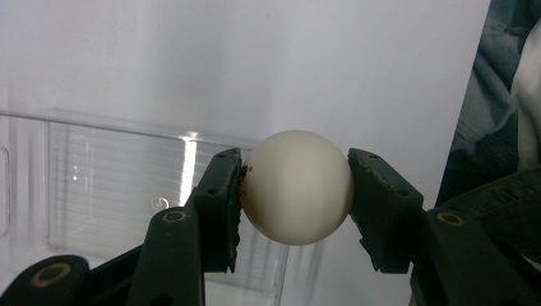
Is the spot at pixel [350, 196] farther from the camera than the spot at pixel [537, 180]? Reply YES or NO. NO
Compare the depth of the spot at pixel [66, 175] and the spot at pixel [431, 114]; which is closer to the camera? spot at pixel [431, 114]
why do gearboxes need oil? to cut friction and wear
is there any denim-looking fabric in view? yes, at the right edge
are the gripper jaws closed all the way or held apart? They're held apart by the object between them.
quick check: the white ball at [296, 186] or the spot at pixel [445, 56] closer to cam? white ball at [296, 186]
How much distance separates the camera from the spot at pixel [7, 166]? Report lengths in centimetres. 29.3
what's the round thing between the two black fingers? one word ball
